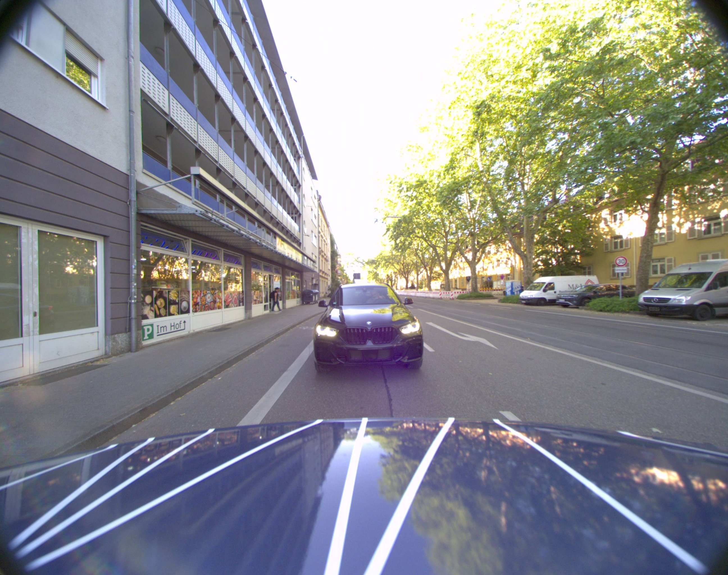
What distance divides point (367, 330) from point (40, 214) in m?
5.50

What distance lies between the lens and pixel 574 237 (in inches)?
1092

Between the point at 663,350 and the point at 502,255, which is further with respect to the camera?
the point at 502,255

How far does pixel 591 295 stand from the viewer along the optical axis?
17.1 meters

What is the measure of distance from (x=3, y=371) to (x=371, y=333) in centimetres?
537

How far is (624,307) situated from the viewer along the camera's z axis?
13.9 m

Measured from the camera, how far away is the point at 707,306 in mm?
10883

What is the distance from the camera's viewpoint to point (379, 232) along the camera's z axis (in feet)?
258

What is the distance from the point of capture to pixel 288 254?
14.6 m

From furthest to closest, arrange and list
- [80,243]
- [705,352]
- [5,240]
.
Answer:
1. [705,352]
2. [80,243]
3. [5,240]

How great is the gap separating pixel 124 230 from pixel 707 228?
3643cm

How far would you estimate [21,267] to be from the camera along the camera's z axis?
3.93 m

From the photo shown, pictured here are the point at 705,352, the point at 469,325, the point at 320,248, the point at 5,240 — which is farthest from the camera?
the point at 320,248

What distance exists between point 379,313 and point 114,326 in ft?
18.0

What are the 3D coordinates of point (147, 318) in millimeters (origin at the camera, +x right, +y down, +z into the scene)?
(-5373, 704, 6315)

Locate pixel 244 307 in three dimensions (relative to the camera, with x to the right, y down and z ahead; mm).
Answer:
(-5602, 810, 11812)

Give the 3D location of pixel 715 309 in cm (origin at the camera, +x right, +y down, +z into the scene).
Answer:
(1465, 79, 1071)

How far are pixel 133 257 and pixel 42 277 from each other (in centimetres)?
164

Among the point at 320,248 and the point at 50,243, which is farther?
the point at 320,248

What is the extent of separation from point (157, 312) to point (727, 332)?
18067mm

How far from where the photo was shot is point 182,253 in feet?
29.0

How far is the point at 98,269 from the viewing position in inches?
201

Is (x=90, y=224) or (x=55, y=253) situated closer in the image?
(x=55, y=253)
